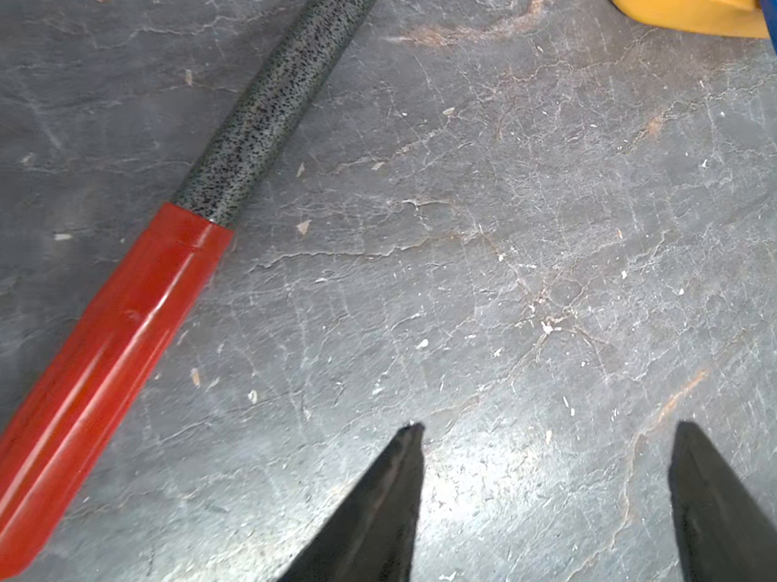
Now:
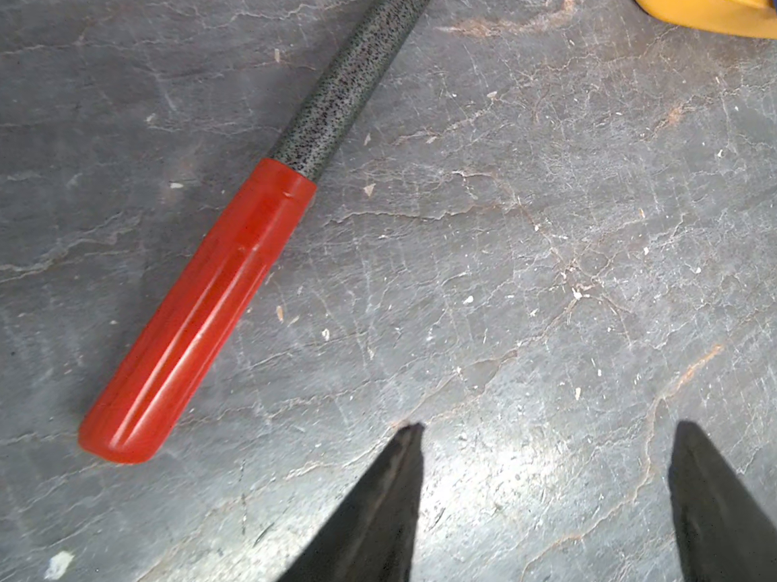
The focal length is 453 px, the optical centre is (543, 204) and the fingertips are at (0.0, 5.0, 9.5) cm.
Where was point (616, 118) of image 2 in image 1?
[590, 130]
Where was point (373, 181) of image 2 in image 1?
[308, 217]
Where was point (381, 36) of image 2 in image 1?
[308, 54]
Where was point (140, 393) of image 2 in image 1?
[3, 500]
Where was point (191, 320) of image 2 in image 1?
[70, 405]
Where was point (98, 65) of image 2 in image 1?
out of view
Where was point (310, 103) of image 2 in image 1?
[221, 137]
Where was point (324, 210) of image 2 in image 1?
[249, 254]
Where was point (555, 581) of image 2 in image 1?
out of view
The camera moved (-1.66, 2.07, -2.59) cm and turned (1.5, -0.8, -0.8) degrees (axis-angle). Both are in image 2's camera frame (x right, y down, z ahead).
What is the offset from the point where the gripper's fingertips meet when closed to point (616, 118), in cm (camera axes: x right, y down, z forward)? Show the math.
Same point in image 1: (590, 130)
Lens distortion: small
Without the rotation = (590, 130) rotated by (-1.5, 0.8, 0.8) degrees = (597, 143)
Shift in y = 143 - 118 = 25 px
Pixels from centre = 143 - 204 = -61 px
Depth = (focal length * move down - pixels from centre * move ahead) / shift = (453 * 2.07 - (-61) * (-2.59)) / 25 = (937.71 - 157.99) / 25 = 779.72 / 25 = 31.2 cm
Right of the camera ≈ 5.0 cm
Down from the camera ≈ -5.6 cm
Offset = (right, down, depth) - fingertips = (5.0, -5.6, 31.2) - (0.0, 5.0, 9.5) = (5.0, -10.6, 21.7) cm
If I closed now, would that point be between the fingertips? no
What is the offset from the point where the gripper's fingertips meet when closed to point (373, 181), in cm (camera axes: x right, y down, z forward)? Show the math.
Same point in image 1: (308, 217)
Lens distortion: small
Without the rotation = (308, 217) rotated by (-1.5, 0.8, 0.8) degrees = (316, 226)
Shift in x = 316 - 373 = -57 px
Pixels from centre = 316 - 543 = -227 px
Depth = (focal length * move right - pixels from centre * move ahead) / shift = (453 * (-1.66) - (-227) * (-2.59)) / (-57) = (-751.98 - 587.93) / (-57) = -1339.91 / (-57) = 23.5 cm
Right of the camera = (x - centre x) * depth / focal length = (373 - 543) * 23.5 / 453 = -8.8 cm
Down from the camera = (y - centre y) * depth / focal length = (181 - 204) * 23.5 / 453 = -1.2 cm
Offset = (right, down, depth) - fingertips = (-8.8, -1.2, 23.5) - (0.0, 5.0, 9.5) = (-8.8, -6.2, 14.0) cm
If I closed now, would that point be between the fingertips? no
